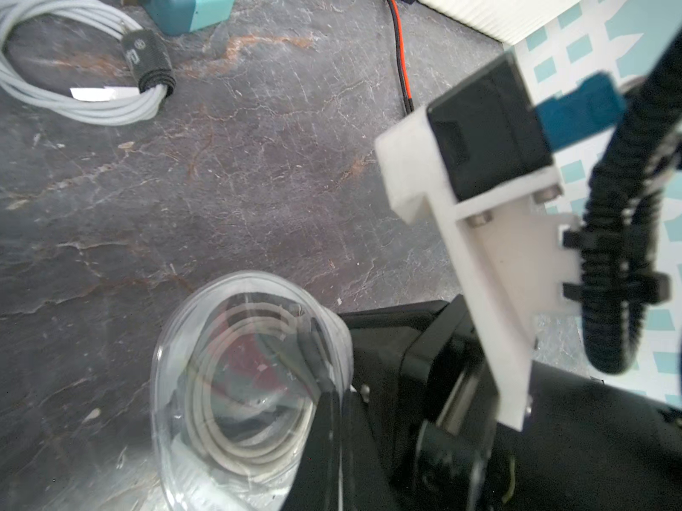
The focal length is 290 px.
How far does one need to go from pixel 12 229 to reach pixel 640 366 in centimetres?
72.5

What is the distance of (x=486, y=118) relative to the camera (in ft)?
0.26

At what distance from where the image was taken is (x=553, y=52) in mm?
497

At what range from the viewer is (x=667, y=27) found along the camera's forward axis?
0.40m

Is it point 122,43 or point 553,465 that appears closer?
point 553,465

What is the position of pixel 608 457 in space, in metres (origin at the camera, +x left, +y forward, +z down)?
(-0.072, 0.079, 0.051)

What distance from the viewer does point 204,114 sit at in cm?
16.5

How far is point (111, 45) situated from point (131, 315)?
129mm

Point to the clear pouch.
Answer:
[171, 354]

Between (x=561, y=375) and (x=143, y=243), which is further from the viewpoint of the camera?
(x=143, y=243)

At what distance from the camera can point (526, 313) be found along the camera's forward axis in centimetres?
9.1

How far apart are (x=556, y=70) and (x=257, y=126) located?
0.58 metres

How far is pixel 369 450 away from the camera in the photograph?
7.1 centimetres

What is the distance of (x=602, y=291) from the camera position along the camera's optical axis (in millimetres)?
81

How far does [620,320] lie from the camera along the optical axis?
0.270 feet

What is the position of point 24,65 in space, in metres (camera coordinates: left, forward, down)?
(0.138, 0.120, -0.077)

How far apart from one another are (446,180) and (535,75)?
615 mm

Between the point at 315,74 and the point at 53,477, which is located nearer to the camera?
the point at 53,477
